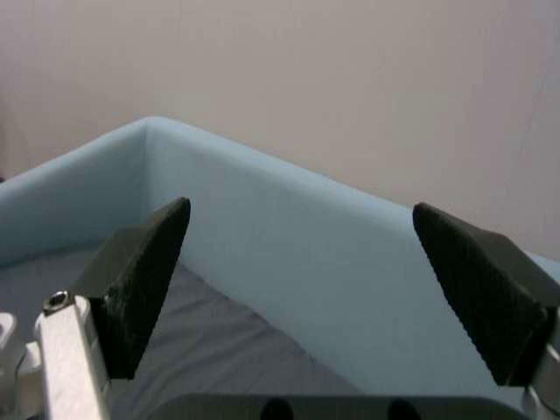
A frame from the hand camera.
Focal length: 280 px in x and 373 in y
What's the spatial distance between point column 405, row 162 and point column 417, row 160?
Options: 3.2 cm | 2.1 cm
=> 3.2 cm
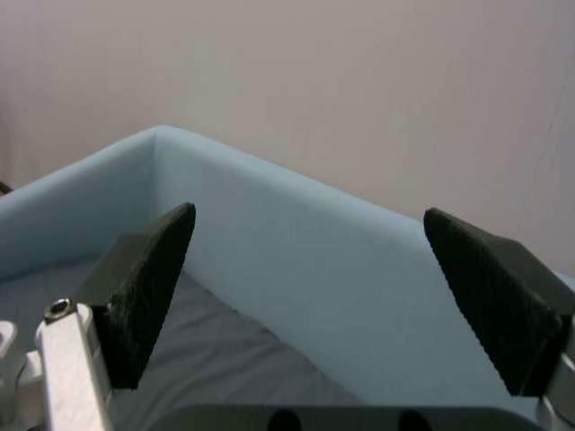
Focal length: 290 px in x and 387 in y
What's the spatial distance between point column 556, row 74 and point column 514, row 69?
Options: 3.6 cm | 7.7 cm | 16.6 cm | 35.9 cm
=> 7.7 cm
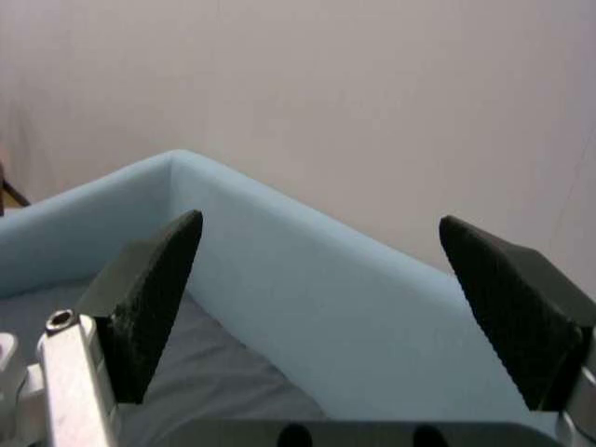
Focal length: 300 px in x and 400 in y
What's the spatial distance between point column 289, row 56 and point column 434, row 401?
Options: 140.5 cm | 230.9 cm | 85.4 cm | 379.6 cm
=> 85.4 cm
